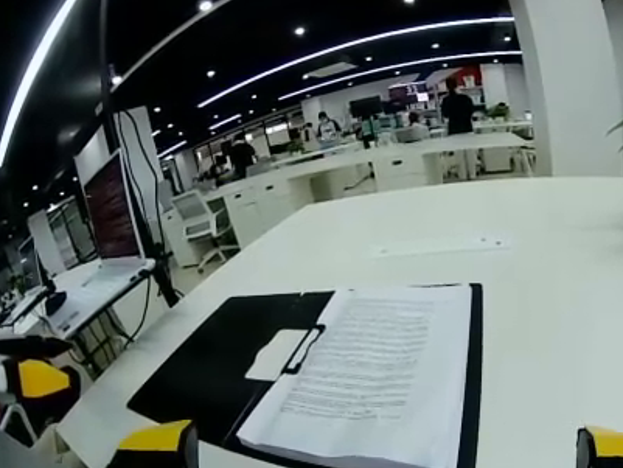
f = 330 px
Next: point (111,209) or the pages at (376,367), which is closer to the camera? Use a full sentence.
In the depth comparison of point (111,209) and the pages at (376,367), the closer one is the pages at (376,367).
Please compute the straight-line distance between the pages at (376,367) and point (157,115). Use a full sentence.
In the real scene, the pages at (376,367) and point (157,115) are separated by 6.47 m, point to point.
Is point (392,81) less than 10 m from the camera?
Yes
